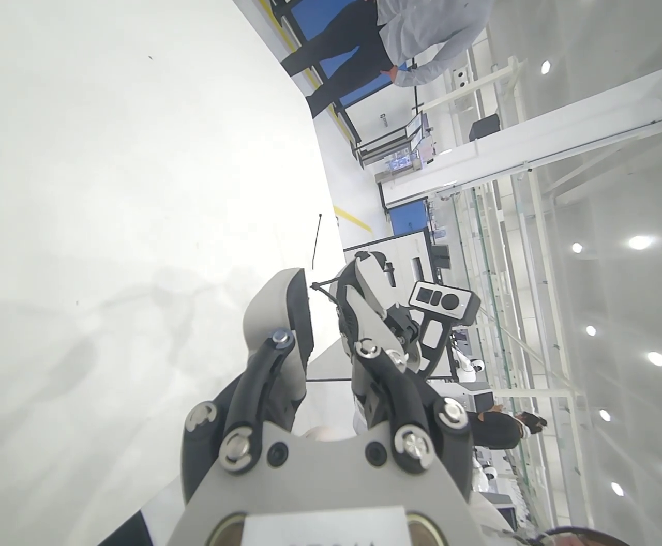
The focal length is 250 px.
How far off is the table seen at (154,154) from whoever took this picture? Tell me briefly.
Close to 205 mm.
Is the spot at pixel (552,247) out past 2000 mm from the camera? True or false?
True.
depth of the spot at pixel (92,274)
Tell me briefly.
Estimated at 151 mm.
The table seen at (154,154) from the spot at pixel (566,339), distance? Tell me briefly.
Around 5264 mm.
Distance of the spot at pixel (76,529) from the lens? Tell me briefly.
Approximately 117 mm.
